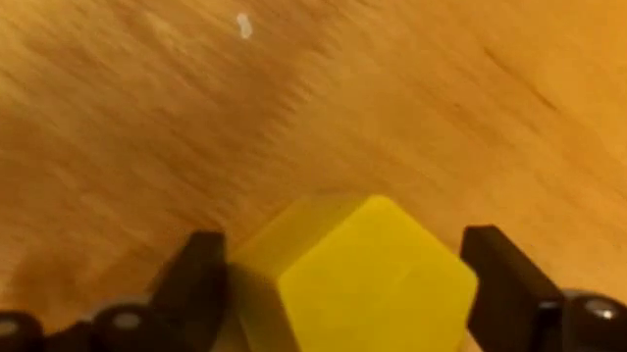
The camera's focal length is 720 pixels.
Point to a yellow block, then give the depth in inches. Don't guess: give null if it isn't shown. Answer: x=380, y=310, 5.6 in
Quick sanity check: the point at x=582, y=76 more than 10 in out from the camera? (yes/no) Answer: no
